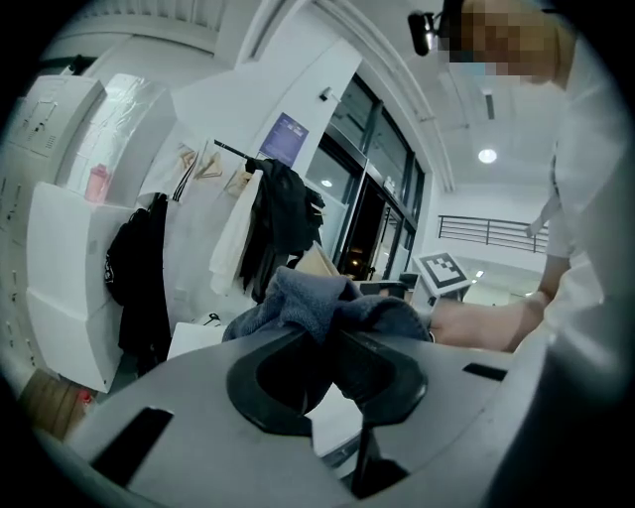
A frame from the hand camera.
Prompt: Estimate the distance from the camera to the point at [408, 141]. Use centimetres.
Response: 294.0 cm

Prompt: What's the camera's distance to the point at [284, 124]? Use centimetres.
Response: 102.2 cm

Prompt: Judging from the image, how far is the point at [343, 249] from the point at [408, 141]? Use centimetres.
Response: 346.4 cm

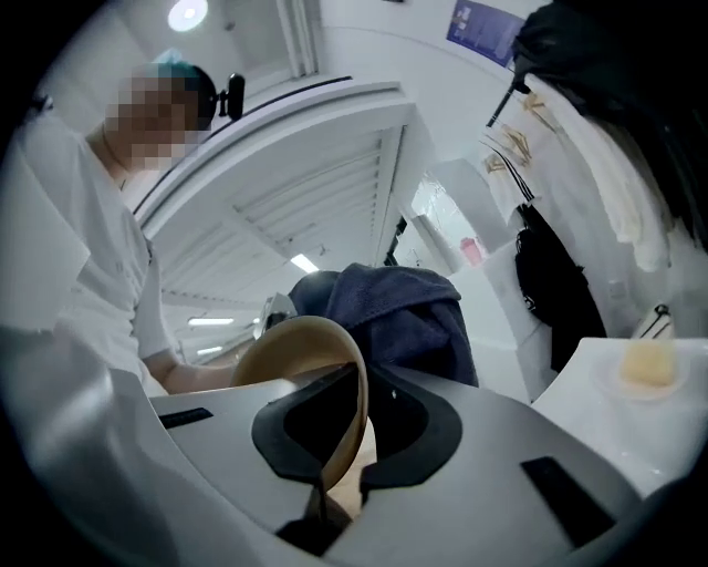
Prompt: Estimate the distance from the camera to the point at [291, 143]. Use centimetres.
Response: 99.1 cm

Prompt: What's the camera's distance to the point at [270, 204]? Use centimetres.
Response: 170.1 cm

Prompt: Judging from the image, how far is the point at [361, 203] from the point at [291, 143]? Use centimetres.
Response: 171.5 cm

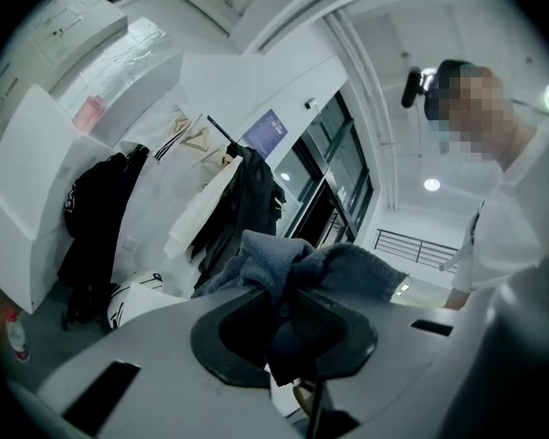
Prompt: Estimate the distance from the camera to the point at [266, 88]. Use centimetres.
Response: 105.8 cm

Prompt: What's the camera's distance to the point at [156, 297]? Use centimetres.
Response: 30.5 cm

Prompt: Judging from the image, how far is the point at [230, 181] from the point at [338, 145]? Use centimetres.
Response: 258.9 cm

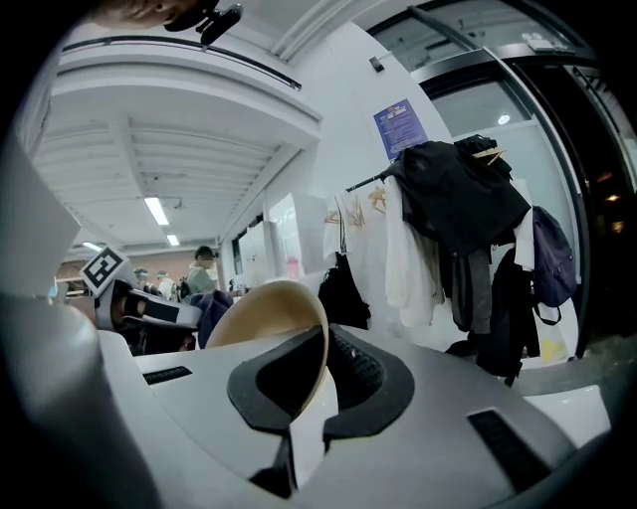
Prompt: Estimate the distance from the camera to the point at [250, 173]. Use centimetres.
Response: 207.5 cm

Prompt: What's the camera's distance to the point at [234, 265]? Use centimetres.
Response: 469.9 cm

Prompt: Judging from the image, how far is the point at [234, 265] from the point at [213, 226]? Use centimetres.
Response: 154.5 cm

